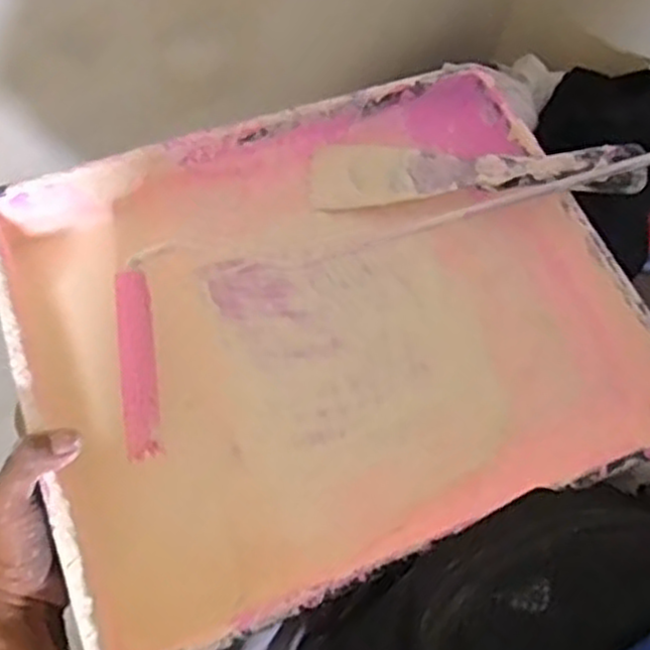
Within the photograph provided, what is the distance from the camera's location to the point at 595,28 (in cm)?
120.9

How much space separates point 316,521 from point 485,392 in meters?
0.126

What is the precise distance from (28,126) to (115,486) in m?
0.620

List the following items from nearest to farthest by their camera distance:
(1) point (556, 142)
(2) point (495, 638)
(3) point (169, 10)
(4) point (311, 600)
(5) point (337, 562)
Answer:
1. (2) point (495, 638)
2. (4) point (311, 600)
3. (5) point (337, 562)
4. (3) point (169, 10)
5. (1) point (556, 142)

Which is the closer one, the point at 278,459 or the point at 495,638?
the point at 495,638

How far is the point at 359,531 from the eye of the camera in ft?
1.474

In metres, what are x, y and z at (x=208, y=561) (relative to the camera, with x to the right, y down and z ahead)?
(-0.068, 0.136, 0.457)

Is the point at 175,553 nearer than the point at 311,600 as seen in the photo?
No

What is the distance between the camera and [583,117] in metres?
1.149

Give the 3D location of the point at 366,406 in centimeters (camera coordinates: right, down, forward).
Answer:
(2.4, 4.8, 47.4)

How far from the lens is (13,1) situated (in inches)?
30.01

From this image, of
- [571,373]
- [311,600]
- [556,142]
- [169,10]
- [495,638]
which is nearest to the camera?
[495,638]

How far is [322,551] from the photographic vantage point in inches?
17.45

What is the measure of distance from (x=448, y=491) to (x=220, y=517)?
13.2cm

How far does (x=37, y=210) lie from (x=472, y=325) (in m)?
0.279

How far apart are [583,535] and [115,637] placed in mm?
255

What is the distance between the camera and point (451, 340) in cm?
49.2

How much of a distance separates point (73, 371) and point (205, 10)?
638 mm

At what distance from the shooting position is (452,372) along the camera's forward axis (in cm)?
48.5

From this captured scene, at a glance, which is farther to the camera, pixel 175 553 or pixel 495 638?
pixel 175 553

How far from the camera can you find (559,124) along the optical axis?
1.159m

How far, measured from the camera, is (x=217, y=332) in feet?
1.600

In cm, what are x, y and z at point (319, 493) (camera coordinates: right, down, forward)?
(-0.4, 9.6, 45.8)
